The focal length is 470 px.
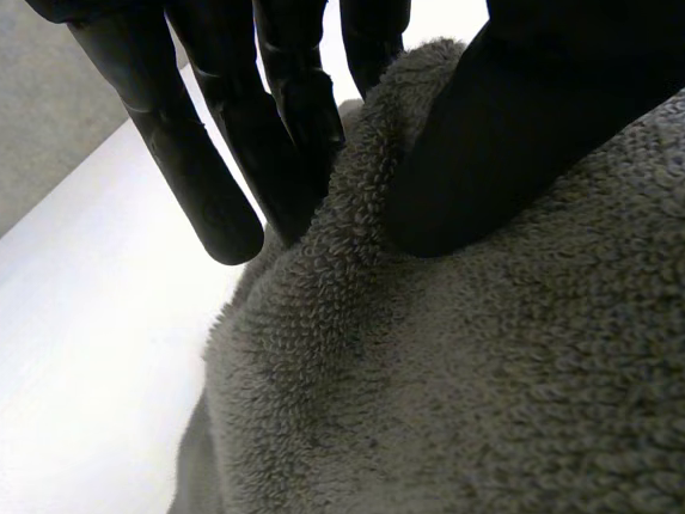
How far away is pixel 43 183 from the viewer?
24.53 inches

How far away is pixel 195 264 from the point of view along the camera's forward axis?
33.7cm

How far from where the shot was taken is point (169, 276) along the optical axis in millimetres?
347

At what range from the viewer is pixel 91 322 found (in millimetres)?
368

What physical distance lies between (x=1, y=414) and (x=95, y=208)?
0.230m

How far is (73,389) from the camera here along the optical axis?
326 millimetres

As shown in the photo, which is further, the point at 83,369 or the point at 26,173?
the point at 26,173

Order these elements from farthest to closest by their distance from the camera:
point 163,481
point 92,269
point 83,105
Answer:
point 83,105
point 92,269
point 163,481

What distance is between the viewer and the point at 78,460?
27.9 centimetres

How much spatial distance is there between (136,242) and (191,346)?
0.166 metres

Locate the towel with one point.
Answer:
[477, 383]

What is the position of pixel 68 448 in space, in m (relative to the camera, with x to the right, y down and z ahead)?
(-0.167, 0.118, 0.291)

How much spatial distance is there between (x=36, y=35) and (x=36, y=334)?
0.376 m

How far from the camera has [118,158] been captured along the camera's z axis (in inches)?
22.39

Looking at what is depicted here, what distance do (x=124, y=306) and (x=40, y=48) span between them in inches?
16.06

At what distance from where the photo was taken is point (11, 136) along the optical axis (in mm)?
586

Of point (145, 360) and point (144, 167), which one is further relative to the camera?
point (144, 167)

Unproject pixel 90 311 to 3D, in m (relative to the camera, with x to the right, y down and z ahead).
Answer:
(-0.201, 0.043, 0.378)
